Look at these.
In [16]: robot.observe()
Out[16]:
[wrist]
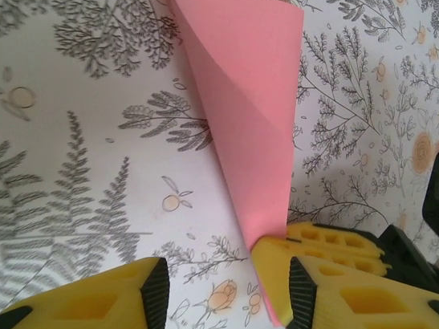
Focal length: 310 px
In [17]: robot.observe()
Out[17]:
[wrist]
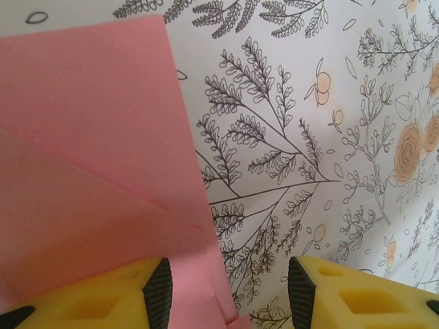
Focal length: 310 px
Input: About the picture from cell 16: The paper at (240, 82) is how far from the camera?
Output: The paper at (240, 82) sits about 14.7 cm away.
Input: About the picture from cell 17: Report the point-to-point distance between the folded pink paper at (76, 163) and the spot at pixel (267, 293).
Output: They're about 9.6 cm apart.
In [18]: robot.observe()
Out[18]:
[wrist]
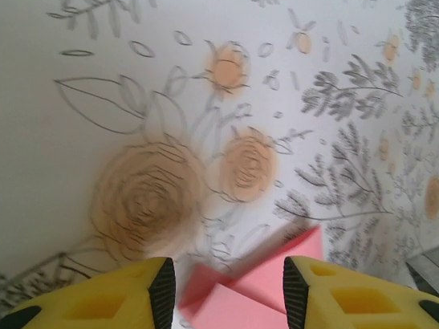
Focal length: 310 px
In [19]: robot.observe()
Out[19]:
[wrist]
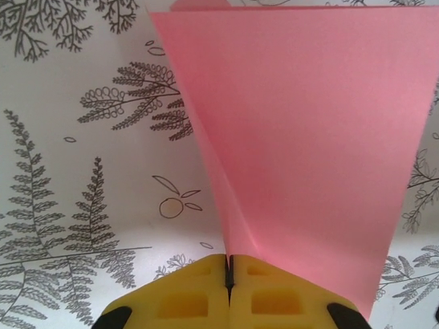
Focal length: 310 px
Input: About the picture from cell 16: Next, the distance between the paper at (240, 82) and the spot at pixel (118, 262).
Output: roughly 9.8 cm
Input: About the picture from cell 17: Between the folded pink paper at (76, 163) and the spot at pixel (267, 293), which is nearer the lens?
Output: The folded pink paper at (76, 163) is closer to the camera.
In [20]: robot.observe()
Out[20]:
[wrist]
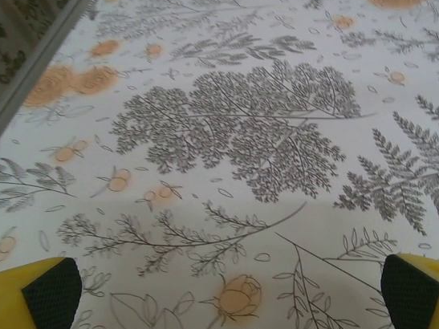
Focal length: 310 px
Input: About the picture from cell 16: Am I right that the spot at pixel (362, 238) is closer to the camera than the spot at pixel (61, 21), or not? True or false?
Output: False.
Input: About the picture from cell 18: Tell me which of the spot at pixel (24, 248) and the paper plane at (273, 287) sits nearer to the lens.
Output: Going with the spot at pixel (24, 248).
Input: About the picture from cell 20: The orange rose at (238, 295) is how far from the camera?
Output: Approximately 14.0 cm.
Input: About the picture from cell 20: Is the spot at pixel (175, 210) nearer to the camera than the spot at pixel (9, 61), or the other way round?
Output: The spot at pixel (175, 210) is closer.
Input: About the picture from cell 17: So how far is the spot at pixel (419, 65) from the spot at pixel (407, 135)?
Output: Around 4.3 cm.
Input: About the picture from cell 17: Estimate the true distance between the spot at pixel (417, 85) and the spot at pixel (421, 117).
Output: About 2.4 cm.
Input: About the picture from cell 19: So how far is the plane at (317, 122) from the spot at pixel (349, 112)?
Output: That's roughly 1.0 cm.
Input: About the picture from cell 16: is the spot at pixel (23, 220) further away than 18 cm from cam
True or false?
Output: False.
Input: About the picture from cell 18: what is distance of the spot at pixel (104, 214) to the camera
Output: Around 9.2 cm.
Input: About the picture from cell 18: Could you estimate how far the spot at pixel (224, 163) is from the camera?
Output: Roughly 11.8 cm.
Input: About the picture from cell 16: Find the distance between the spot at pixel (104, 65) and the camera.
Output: The camera is 12.2 cm from the spot at pixel (104, 65).
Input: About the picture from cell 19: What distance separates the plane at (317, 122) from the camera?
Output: The camera is 9.6 cm from the plane at (317, 122).
